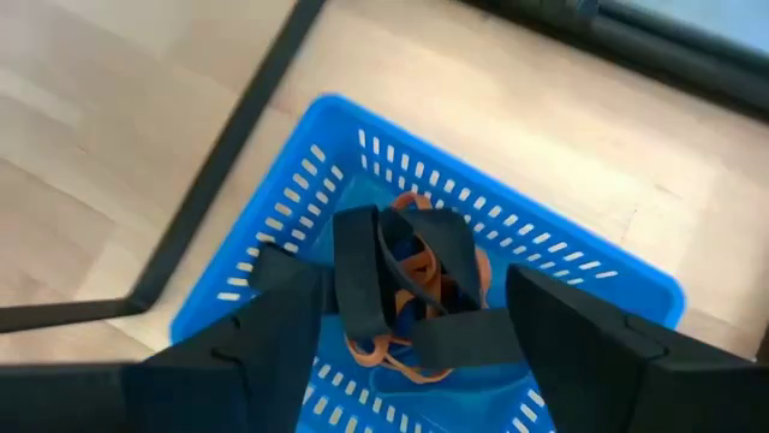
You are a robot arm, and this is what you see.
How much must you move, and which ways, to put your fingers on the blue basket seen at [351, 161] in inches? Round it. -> Left: 1 inch, up: 1 inch, forward: 4 inches
